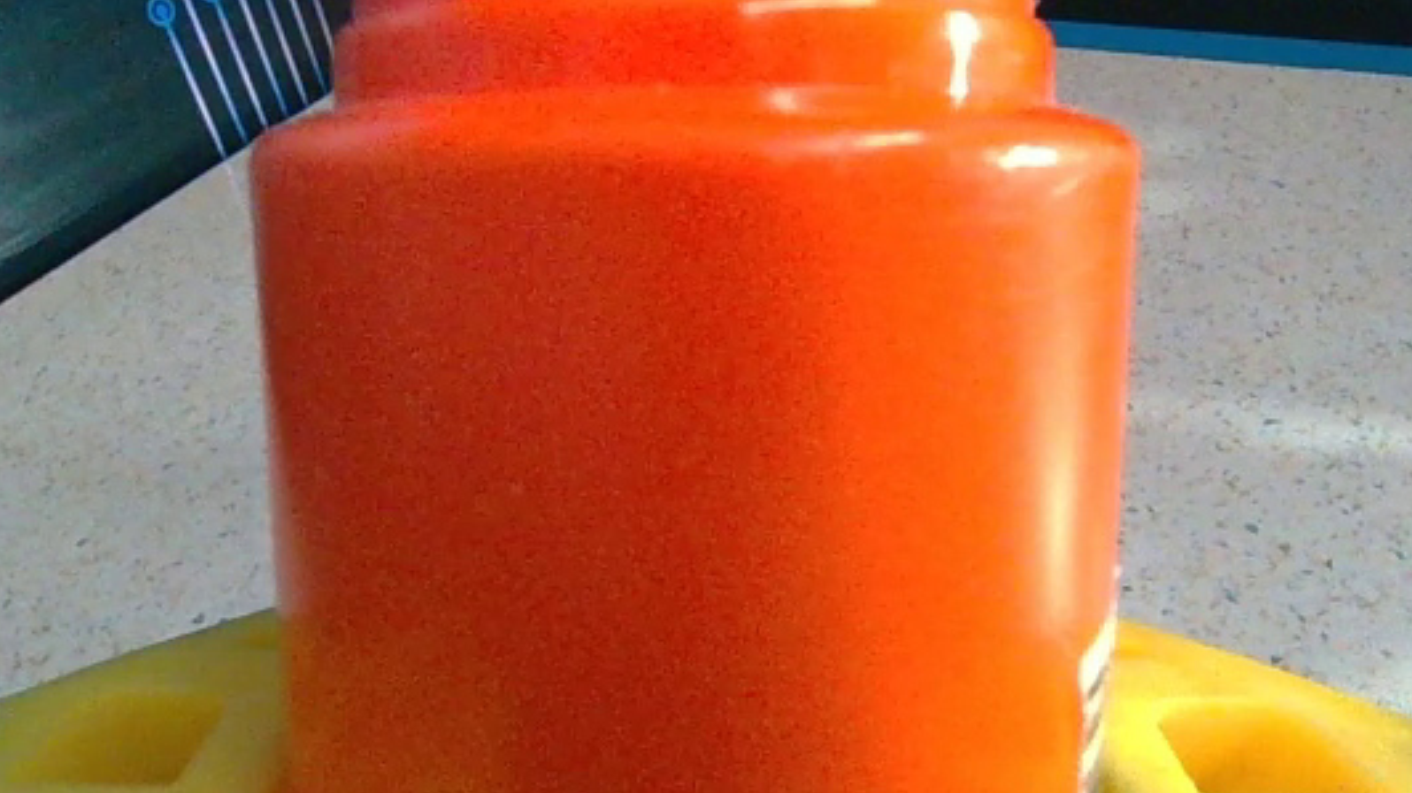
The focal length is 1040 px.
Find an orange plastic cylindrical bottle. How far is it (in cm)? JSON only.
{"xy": [702, 433], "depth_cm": 4.4}
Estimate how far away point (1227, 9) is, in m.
0.603
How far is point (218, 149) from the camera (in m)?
0.639
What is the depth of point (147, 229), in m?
0.556
